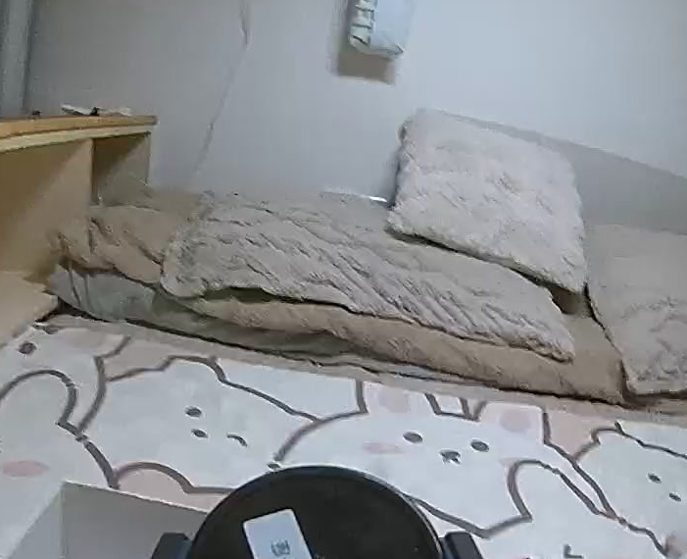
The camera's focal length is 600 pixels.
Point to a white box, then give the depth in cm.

(112, 536), 35 cm

